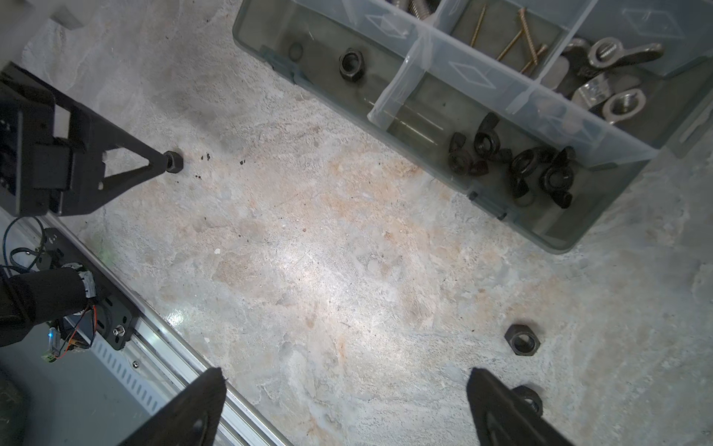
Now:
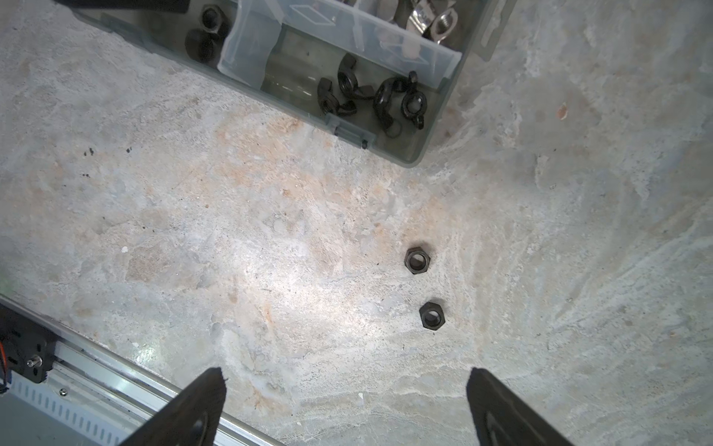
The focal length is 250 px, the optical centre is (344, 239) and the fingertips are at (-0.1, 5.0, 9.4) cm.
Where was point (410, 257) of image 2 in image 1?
[516, 336]
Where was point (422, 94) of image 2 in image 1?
[570, 169]
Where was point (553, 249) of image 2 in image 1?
[698, 370]
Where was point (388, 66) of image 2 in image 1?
[537, 134]
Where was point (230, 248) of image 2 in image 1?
[318, 275]
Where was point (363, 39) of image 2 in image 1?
[521, 106]
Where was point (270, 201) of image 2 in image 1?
[369, 240]
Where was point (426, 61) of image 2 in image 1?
[592, 139]
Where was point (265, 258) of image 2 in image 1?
[351, 294]
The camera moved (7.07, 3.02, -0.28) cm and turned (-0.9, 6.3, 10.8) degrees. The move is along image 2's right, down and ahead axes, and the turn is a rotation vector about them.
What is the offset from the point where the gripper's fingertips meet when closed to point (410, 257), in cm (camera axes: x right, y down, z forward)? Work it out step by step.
In image 1: (516, 336)
Lens distortion: small
Without the rotation = (516, 336) rotated by (0.9, -6.3, -10.8) degrees = (491, 296)
Parallax in x = 491 - 410 = 81 px
Pixels from centre = 491 - 344 = 147 px
Depth = (focal length * move right - pixels from centre * move ahead) / parallax = (250 * 7.07 - 147 * (-0.28)) / 81 = (1767.5 - (-41.16)) / 81 = 1808.66 / 81 = 22.3 cm
Right of the camera = (x - centre x) * depth / focal length = (410 - 344) * 22.3 / 250 = 5.9 cm
Down from the camera = (y - centre y) * depth / focal length = (257 - 239) * 22.3 / 250 = 1.6 cm
From the fingertips = (right, down, depth) - fingertips = (5.9, 1.6, 22.3) - (-0.1, 5.0, 9.4) = (6.0, -3.4, 12.9) cm
Between the fingers? no
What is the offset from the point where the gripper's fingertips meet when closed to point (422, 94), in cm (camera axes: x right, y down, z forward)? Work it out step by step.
In image 1: (570, 169)
Lens distortion: small
Without the rotation = (570, 169) rotated by (0.9, -6.3, -10.8) degrees = (510, 135)
Parallax in x = 510 - 422 = 88 px
Pixels from centre = 510 - 344 = 166 px
Depth = (focal length * move right - pixels from centre * move ahead) / parallax = (250 * 7.07 - 166 * (-0.28)) / 88 = (1767.5 - (-46.48)) / 88 = 1813.98 / 88 = 20.6 cm
Right of the camera ~ 6.4 cm
Down from the camera ~ -11.2 cm
From the fingertips = (right, down, depth) - fingertips = (6.4, -11.2, 20.6) - (-0.1, 5.0, 9.4) = (6.5, -16.2, 11.2) cm
Between the fingers? no
